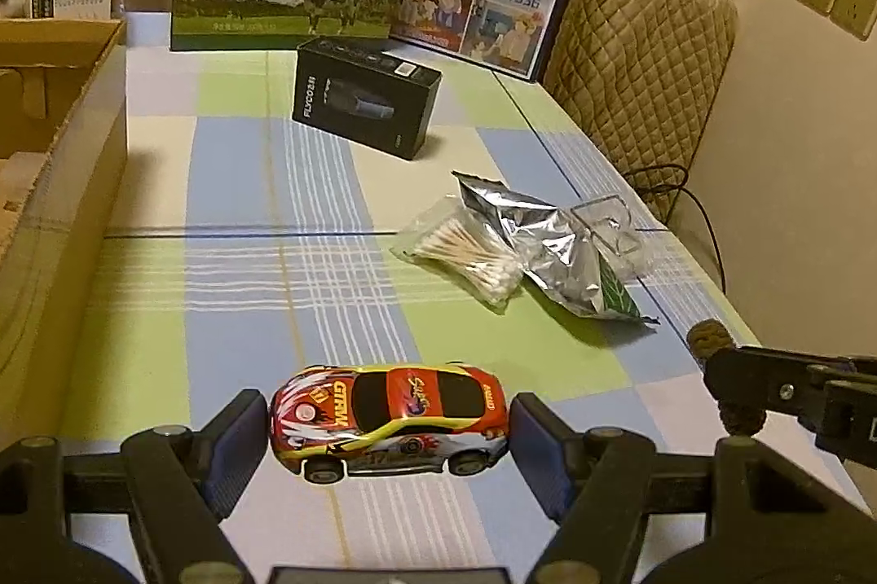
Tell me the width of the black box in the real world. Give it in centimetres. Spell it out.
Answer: eight centimetres
